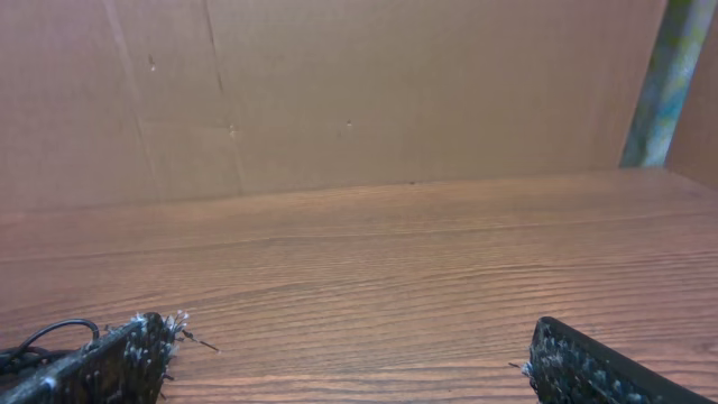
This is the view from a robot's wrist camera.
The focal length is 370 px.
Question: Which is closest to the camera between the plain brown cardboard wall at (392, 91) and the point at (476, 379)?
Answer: The point at (476, 379)

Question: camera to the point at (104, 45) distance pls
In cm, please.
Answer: 53.8 centimetres

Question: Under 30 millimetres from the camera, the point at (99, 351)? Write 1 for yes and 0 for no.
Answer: 0

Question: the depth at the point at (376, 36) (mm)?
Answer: 543 millimetres

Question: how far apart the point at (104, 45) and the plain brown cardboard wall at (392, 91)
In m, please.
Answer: 0.438 metres

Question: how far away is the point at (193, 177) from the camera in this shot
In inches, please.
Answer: 24.7 inches

